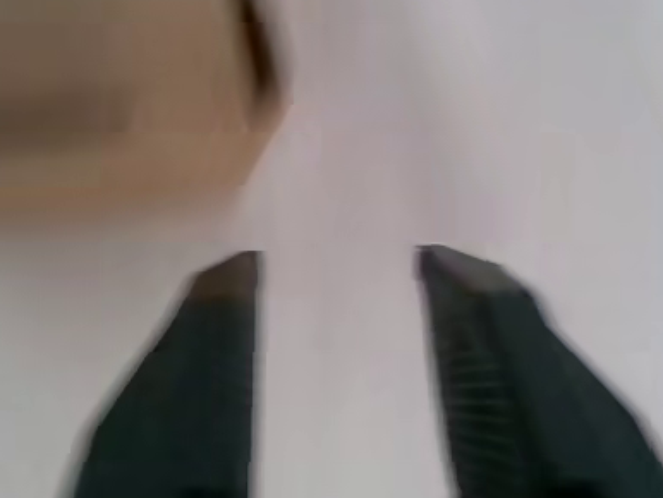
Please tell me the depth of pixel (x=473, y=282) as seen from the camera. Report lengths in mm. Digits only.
79

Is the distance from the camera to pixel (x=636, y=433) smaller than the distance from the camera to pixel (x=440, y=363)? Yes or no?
yes

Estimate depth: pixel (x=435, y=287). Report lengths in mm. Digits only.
92

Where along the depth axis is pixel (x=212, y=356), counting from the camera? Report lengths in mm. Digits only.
69

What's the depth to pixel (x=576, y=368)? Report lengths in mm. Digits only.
68

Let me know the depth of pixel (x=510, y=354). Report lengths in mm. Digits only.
69

